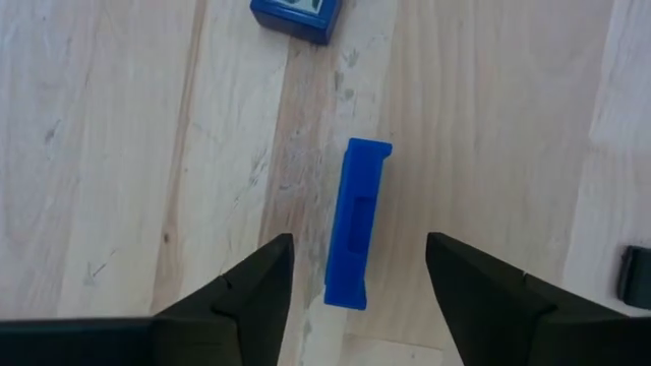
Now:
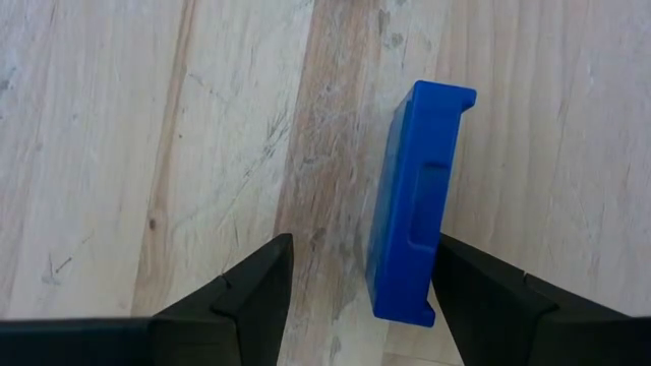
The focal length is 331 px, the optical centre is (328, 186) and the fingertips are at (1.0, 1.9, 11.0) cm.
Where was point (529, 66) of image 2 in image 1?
[450, 112]
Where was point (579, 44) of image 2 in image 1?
[487, 96]
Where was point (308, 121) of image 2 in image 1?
[283, 157]
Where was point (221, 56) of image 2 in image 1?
[215, 109]
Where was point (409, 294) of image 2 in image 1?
[350, 287]
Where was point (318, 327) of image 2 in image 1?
[294, 315]
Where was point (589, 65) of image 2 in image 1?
[495, 111]
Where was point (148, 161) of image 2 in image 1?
[161, 189]
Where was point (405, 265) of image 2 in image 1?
[346, 267]
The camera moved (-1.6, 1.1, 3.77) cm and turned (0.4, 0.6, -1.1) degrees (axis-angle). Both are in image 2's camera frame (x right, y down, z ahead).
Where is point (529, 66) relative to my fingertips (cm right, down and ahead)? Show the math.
Match in image 1: (450, 112)
Lens distortion: small
With the camera's turn undone = (450, 112) rotated by (-0.4, -0.6, 1.1) degrees = (447, 117)
Disparity in x = 447 − 529 = -82 px
Pixels from centre = 447 − 328 = 119 px
Depth = (focal length × move right − pixels from centre × move ahead) ÷ disparity = (331 × (-1.6) − 119 × 3.77) ÷ (-82) = (-529.6 − 448.63) ÷ (-82) = -978.23 ÷ (-82) = 11.9 cm
Right of the camera = (x − centre x) × depth ÷ focal length = (529 − 328) × 11.9 ÷ 331 = 7.2 cm
Down from the camera = (y − centre y) × depth ÷ focal length = (66 − 186) × 11.9 ÷ 331 = -4.3 cm
From the fingertips = (right, down, depth) − fingertips = (7.2, -4.3, 11.9) − (1.0, 1.9, 11.0) = (6.2, -6.2, 0.9) cm
Between the fingers? no
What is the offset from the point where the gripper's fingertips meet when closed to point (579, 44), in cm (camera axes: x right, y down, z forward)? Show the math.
Match in image 1: (487, 96)
Lens distortion: small
With the camera's turn undone = (487, 96) rotated by (-0.4, -0.6, 1.1) degrees = (484, 102)
Disparity in x = 484 − 579 = -95 px
Pixels from centre = 484 − 328 = 156 px
Depth = (focal length × move right − pixels from centre × move ahead) ÷ disparity = (331 × (-1.6) − 156 × 3.77) ÷ (-95) = (-529.6 − 588.12) ÷ (-95) = -1117.72 ÷ (-95) = 11.8 cm
Right of the camera ≈ 9.1 cm
Down from the camera ≈ -5.2 cm
From the fingertips = (right, down, depth) − fingertips = (9.1, -5.2, 11.8) − (1.0, 1.9, 11.0) = (8.1, -7.1, 0.8) cm
Between the fingers? no
